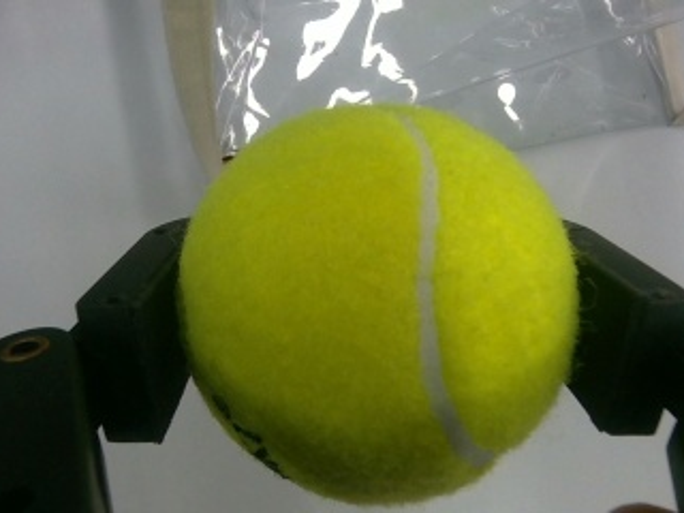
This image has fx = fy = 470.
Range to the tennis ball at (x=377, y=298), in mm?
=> Its depth is about 62 millimeters.
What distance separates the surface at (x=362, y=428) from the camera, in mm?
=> Its depth is about 62 millimeters.
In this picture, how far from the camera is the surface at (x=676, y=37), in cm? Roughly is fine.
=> The surface at (x=676, y=37) sits about 25 centimeters away.
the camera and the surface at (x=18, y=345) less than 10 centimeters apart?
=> Yes
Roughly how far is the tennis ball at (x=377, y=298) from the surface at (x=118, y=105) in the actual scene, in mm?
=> Roughly 238 millimeters.
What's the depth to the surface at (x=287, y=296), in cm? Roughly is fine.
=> I'd estimate 6 centimeters.
